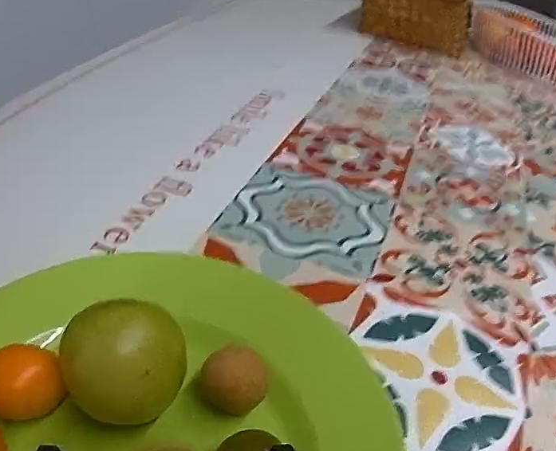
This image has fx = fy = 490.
Distance of the spot at column 368, row 205 from the lens? 33.0 cm
For this image, determine the depth of the spot at column 132, row 180. 33.6 cm
Which one is more in the foreground, the spot at column 53, row 373 or the spot at column 518, row 50? the spot at column 53, row 373
Measure the spot at column 132, row 180 to the spot at column 179, row 213, straight line. 5.5 cm
Find the distance between the spot at column 179, row 213 and the camera. 30.7 cm
The spot at column 103, row 189 and the spot at column 72, row 292: distance? 12.2 cm
